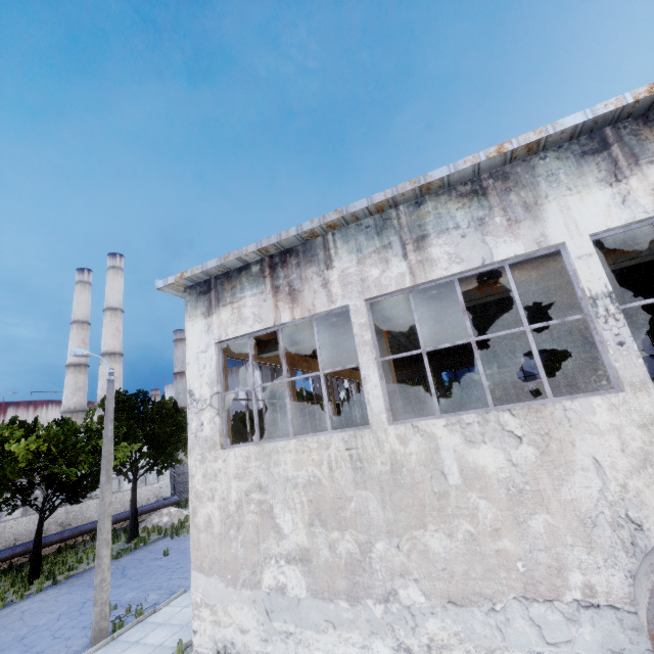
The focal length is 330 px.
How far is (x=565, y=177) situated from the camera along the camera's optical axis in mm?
5965

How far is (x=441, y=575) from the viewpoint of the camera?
5457 millimetres

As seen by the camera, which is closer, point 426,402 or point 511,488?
point 511,488

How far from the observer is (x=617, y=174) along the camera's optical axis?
222 inches

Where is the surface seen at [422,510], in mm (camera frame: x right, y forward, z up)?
(1687, 5773, -3239)

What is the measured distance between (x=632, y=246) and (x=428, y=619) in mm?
9027

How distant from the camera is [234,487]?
737cm

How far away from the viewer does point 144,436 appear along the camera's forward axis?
2412 cm

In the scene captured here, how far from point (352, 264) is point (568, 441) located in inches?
200

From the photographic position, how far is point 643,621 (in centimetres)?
431

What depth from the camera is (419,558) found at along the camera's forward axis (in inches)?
222

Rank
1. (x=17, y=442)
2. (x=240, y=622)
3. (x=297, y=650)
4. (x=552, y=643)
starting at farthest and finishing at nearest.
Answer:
(x=17, y=442), (x=240, y=622), (x=297, y=650), (x=552, y=643)

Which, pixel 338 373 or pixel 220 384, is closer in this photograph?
pixel 220 384

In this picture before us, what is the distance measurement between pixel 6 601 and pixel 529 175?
25208 mm

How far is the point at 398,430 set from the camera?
20.4 ft

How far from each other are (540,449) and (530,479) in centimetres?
51

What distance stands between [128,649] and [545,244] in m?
15.6

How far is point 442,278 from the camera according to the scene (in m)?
6.58

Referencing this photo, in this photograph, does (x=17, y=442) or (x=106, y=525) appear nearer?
(x=106, y=525)

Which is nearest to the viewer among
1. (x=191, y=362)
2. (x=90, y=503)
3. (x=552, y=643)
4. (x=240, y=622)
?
(x=552, y=643)

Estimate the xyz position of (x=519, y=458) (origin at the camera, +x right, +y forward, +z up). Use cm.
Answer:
(316, 536, -215)

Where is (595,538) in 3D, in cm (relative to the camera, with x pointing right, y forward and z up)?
(393, 480, -310)

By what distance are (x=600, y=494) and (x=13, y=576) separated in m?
26.1
